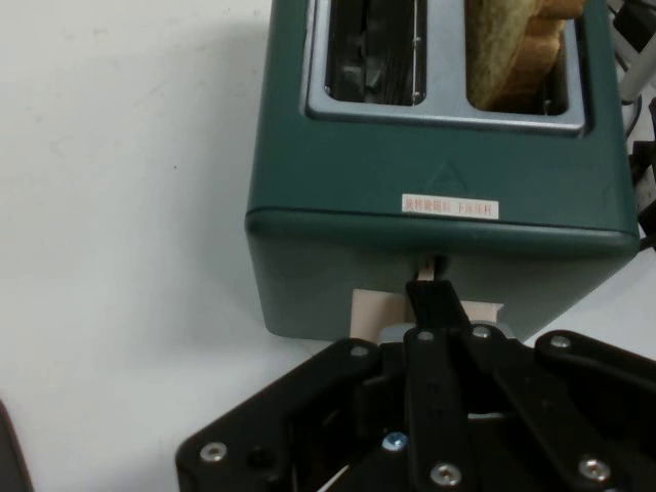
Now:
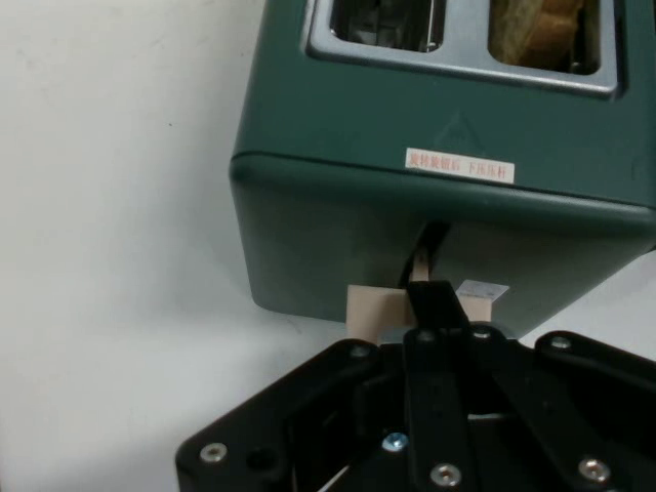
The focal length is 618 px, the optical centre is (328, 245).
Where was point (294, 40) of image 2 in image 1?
[294, 104]
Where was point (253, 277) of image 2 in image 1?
[267, 310]
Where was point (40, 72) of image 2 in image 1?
[48, 127]
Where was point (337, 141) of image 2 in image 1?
[340, 192]
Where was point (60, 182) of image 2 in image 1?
[77, 231]
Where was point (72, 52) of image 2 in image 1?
[77, 106]
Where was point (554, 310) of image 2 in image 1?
[547, 319]
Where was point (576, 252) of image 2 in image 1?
[560, 273]
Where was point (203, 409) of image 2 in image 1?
hidden
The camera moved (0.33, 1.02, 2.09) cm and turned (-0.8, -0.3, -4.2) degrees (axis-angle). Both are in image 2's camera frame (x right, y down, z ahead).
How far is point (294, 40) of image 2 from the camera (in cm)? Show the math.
In image 1: (294, 104)
Lens distortion: small
Without the rotation = (294, 104) rotated by (0.8, 0.3, 4.2) degrees = (308, 93)
Parallax in y = 93 − 40 = 53 px
Pixels from centre = 93 − 245 = -152 px
Depth = (focal length × move down − pixels from centre × move ahead) ÷ parallax = (618 × 1.02 − (-152) × 2.09) ÷ 53 = (630.36 − (-317.68)) ÷ 53 = 948.04 ÷ 53 = 17.9 cm
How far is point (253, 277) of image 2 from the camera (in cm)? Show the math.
In image 1: (267, 310)
Lens distortion: small
Without the rotation = (267, 310) rotated by (0.8, 0.3, 4.2) degrees = (266, 297)
Parallax in y = 297 − 277 = 20 px
Pixels from centre = 297 − 245 = 52 px
Depth = (focal length × move down − pixels from centre × move ahead) ÷ parallax = (618 × 1.02 − 52 × 2.09) ÷ 20 = (630.36 − 108.68) ÷ 20 = 521.68 ÷ 20 = 26.1 cm
